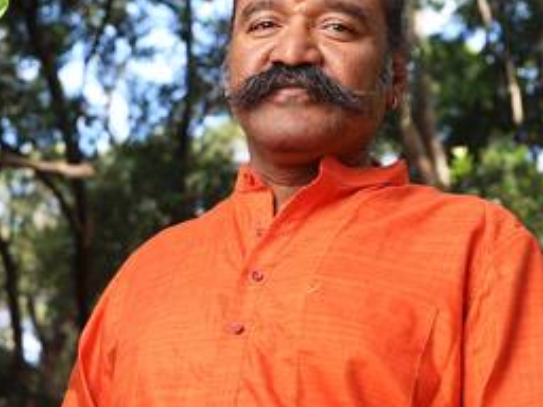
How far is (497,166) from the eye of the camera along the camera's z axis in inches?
488

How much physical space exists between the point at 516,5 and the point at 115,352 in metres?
17.4

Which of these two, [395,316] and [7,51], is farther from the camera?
[7,51]

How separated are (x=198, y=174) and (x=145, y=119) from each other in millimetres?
1200

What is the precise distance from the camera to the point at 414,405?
65.5 inches

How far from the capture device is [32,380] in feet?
65.4

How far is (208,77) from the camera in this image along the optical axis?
19.3 metres

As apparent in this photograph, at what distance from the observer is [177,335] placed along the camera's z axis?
1.78 meters

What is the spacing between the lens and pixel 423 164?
10.7 metres

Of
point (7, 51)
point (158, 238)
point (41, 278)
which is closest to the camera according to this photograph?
point (158, 238)

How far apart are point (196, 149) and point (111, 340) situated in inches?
725

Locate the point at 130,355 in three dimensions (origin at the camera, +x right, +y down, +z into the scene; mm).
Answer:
(-191, 206, 1834)

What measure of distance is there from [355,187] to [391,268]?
0.20 metres

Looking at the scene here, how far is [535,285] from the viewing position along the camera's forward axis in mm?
1707

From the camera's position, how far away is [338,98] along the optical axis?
6.17 feet

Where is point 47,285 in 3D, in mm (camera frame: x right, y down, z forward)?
(-3667, 1343, 22304)

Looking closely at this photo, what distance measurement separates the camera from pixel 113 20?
18.4 meters

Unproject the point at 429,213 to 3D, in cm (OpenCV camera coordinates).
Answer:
(22, 1, 184)

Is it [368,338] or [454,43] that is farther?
[454,43]

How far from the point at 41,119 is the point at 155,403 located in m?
17.3

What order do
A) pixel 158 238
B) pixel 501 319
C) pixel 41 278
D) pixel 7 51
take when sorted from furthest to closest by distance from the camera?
pixel 41 278
pixel 7 51
pixel 158 238
pixel 501 319

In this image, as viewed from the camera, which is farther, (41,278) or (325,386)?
(41,278)

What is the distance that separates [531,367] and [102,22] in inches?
622
